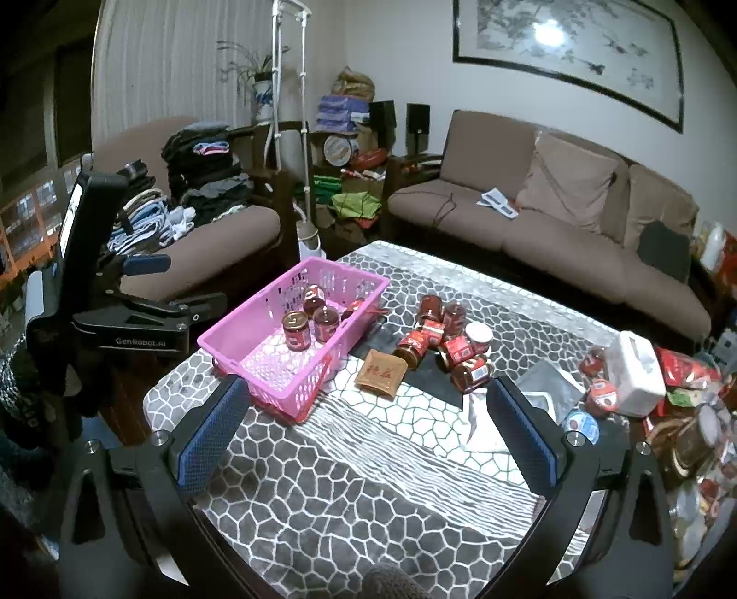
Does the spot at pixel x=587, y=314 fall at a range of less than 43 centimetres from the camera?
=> No
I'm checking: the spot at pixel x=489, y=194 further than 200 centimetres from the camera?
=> No
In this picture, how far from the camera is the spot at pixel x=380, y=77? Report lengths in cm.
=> Maybe 171.3 centimetres.
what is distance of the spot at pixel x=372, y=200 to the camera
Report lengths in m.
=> Roughly 1.573 metres.
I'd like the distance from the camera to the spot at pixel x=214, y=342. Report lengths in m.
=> 0.429 metres.
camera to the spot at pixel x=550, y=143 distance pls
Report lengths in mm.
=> 1160 millimetres, roughly.
